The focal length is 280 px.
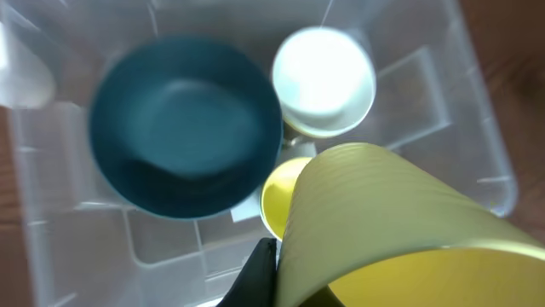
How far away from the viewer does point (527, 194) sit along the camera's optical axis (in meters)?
0.412

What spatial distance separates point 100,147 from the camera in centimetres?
23.3

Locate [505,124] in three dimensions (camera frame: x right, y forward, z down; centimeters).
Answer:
(35.7, 42.3, -4.6)

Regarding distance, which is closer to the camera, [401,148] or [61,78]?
[61,78]

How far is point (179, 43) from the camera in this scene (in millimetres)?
254

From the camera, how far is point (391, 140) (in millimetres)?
380

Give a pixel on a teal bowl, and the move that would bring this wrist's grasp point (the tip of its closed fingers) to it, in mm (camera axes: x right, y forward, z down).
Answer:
(183, 128), offset (-98, 206, -62)

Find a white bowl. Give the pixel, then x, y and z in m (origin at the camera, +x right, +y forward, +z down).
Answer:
(324,81), at (0.063, 0.353, -0.092)

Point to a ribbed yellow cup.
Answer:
(383,223)

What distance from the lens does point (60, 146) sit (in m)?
0.217

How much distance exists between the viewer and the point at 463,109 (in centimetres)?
27.3

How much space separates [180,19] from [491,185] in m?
0.348

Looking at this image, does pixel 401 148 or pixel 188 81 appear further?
pixel 401 148

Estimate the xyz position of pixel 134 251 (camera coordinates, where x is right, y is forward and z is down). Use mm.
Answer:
(-157, 308, 110)

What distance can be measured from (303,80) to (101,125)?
0.746 ft

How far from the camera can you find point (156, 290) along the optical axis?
1.005ft

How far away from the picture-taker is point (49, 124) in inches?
8.26

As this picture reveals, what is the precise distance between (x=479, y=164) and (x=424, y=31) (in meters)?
0.152

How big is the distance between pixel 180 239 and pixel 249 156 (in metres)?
0.128

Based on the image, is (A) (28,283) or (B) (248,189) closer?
(B) (248,189)
